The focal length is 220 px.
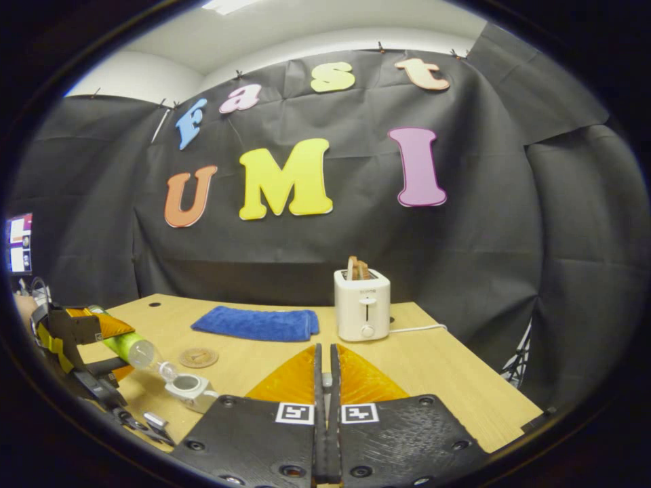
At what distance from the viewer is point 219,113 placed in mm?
839

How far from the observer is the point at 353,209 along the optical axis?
0.694 meters

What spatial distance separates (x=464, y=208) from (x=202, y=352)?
853 millimetres

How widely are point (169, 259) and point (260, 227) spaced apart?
543 mm

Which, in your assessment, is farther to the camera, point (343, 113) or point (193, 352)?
point (343, 113)

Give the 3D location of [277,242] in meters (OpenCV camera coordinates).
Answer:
(-0.166, -0.010, 0.771)

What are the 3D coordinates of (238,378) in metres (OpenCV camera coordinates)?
(-0.164, 0.280, 0.322)

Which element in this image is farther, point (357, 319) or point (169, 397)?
point (357, 319)

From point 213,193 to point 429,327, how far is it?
95.1 centimetres

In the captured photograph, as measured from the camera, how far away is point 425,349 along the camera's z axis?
1.308ft

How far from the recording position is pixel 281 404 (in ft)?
0.206

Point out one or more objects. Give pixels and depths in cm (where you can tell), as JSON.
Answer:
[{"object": "screen", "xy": [22, 242]}, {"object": "bottle", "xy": [126, 343]}, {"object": "teapot", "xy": [188, 388], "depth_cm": 20.5}, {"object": "folded blue cloth", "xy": [255, 324], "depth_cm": 58.9}, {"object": "white toaster", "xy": [361, 305], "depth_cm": 46.0}, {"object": "coaster", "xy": [198, 357], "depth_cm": 37.6}]

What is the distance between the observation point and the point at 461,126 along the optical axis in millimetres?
575

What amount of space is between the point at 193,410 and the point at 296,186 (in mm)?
754

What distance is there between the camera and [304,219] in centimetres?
74.6

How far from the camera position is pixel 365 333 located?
46.0 centimetres

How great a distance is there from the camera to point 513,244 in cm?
53.9
